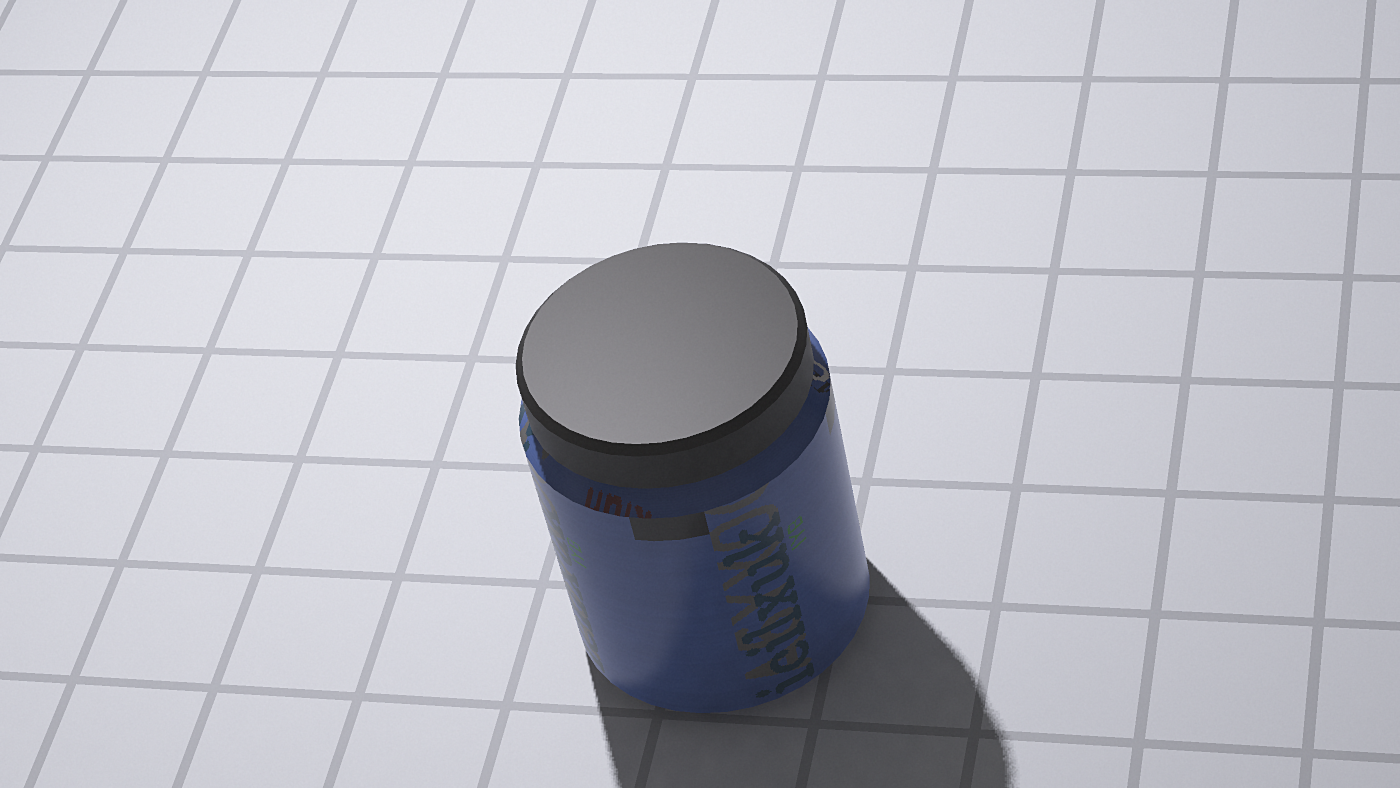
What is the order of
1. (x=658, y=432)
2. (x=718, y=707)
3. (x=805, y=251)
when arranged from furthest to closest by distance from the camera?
(x=805, y=251), (x=718, y=707), (x=658, y=432)

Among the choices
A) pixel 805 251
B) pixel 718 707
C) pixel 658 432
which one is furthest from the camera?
pixel 805 251

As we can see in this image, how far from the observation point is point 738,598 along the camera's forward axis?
743mm

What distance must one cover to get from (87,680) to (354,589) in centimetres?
7.3

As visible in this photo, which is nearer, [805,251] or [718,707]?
[718,707]

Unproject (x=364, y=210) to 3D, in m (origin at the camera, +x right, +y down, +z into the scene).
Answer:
(-0.100, -0.054, 0.932)

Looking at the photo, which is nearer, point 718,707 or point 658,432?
point 658,432

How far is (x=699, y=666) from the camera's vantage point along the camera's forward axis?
2.492 feet

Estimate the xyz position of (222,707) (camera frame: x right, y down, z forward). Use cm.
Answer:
(-12.3, 8.1, 80.8)

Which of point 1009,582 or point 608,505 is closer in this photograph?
point 608,505

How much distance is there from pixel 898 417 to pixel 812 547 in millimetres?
100

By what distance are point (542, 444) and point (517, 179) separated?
0.701 feet

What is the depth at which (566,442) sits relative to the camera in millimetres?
717

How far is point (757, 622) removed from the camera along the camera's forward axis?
751 mm

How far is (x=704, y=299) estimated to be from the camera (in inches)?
29.07

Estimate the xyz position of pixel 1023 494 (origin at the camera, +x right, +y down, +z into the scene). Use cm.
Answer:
(8.4, 2.6, 81.3)

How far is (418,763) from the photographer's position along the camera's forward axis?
785 mm

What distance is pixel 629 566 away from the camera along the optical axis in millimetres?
736

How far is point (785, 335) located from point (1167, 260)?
0.577 ft

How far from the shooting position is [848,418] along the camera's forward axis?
2.760 ft

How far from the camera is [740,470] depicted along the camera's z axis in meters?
0.721

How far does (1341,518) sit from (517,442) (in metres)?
0.222

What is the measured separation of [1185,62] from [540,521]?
0.788 feet
